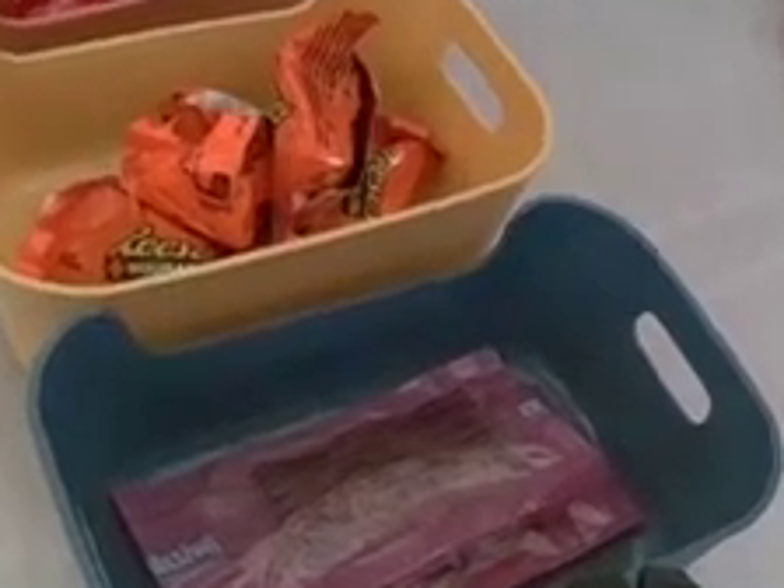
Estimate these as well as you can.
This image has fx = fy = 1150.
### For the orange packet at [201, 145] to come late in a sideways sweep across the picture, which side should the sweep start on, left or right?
right

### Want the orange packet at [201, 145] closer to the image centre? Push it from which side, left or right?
left

